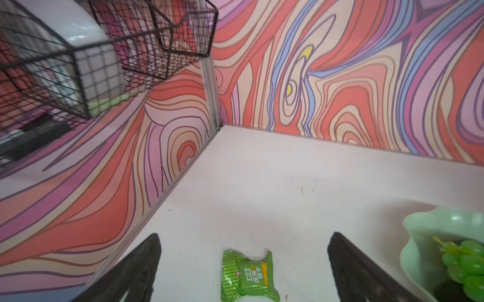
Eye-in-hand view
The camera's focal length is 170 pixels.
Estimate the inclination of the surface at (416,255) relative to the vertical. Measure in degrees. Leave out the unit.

38

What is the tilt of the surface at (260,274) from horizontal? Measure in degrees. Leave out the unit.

7

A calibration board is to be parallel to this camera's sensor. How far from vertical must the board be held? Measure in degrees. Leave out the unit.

40

